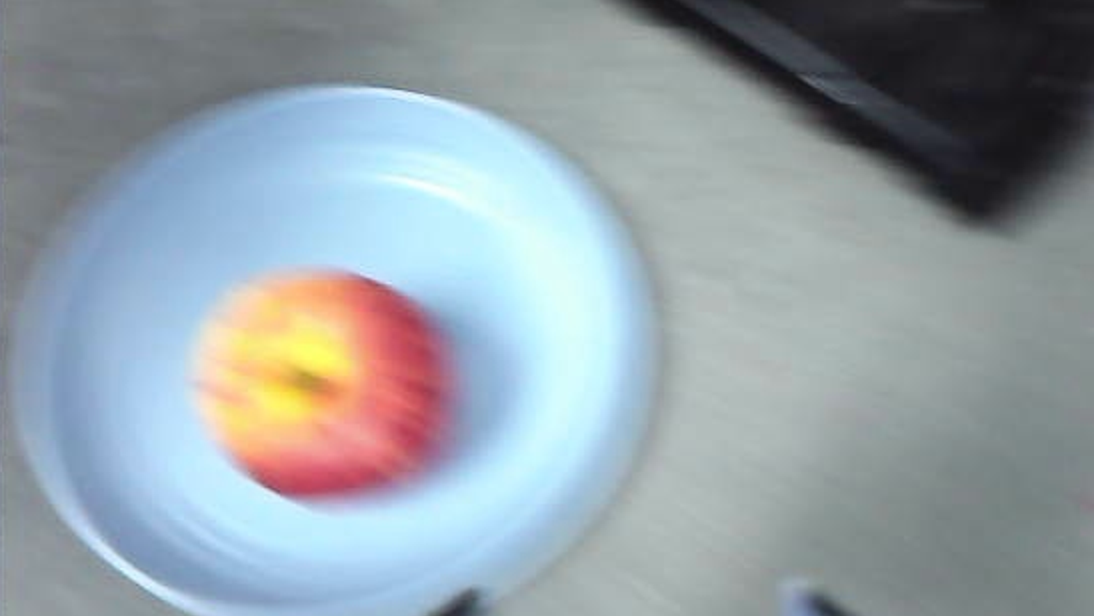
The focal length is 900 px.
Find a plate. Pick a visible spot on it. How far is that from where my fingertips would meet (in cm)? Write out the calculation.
Where the fingertips would meet: at (647, 611), depth ≈ 13.4 cm
Plate: at (417, 191), depth ≈ 35.0 cm
Ahead = object depth - fingertip depth = 35.0 - 13.4 = 21.6 cm
Right of the fingertips ≈ -8.9 cm
Down from the fingertips ≈ -12.1 cm
Straight-line distance = √(ahead² + right² + down²) = √(21.6² + (-8.9)² + (-12.1)²) = 26.3 cm
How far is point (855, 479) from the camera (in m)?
0.340
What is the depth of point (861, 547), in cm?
33.4
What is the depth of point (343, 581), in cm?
31.0
